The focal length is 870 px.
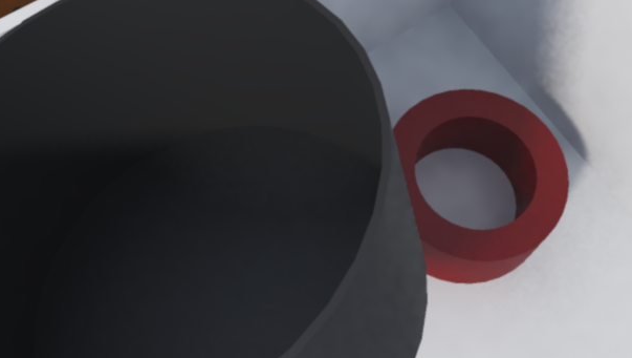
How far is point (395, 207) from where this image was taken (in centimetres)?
29.6

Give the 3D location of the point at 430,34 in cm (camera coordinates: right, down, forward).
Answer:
(8.3, -10.5, 63.0)

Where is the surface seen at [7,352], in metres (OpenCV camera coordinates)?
(-0.138, 0.078, 0.387)

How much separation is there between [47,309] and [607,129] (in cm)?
35.7

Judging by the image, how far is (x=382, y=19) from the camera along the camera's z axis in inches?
23.13

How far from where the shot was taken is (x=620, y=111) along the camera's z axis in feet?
1.752

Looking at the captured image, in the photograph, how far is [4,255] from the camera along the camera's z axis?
400 millimetres

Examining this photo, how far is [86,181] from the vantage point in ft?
1.437

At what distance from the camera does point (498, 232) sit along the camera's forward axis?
0.522m

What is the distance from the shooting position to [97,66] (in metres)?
0.397

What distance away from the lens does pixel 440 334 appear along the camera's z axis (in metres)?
0.544

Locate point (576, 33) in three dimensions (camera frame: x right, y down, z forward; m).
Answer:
(0.159, -0.089, 0.530)

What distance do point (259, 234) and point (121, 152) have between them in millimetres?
88

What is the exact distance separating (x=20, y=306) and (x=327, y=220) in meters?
0.151

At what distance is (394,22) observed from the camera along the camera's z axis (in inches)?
23.82
